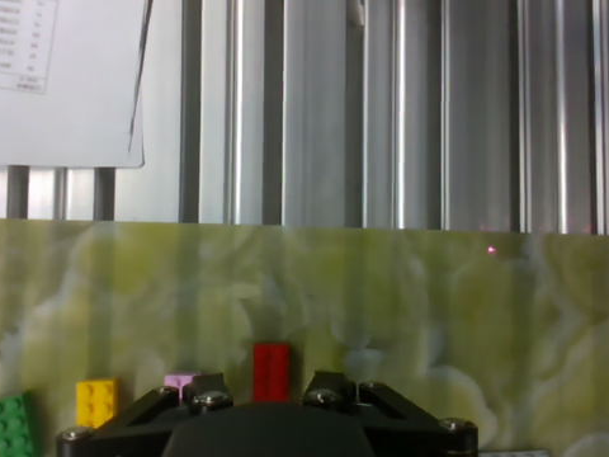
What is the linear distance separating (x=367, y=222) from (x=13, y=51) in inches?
7.29

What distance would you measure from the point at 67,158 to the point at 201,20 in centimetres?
9.1

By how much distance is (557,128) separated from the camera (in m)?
0.287

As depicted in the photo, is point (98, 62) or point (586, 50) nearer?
point (98, 62)

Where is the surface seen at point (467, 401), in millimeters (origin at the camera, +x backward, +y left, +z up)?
(-275, -77, -82)

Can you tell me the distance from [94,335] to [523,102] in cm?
23.4

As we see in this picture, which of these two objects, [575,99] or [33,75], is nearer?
[33,75]

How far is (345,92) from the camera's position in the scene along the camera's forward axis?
27.9cm

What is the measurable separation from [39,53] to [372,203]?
172mm

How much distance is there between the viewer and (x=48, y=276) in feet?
0.857

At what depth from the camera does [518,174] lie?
0.284m

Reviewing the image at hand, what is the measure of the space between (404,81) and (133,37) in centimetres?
13.2

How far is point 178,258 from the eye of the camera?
26.7 centimetres

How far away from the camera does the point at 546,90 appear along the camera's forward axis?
0.287 meters

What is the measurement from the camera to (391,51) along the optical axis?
0.282 m

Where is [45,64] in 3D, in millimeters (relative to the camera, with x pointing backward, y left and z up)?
(-265, 122, 77)

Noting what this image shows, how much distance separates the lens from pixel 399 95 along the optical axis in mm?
281

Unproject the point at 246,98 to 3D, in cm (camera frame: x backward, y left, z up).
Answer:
(-27.5, 2.8, 6.3)

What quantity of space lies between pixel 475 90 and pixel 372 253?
0.095 m

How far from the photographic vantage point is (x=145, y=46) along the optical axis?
0.271 metres
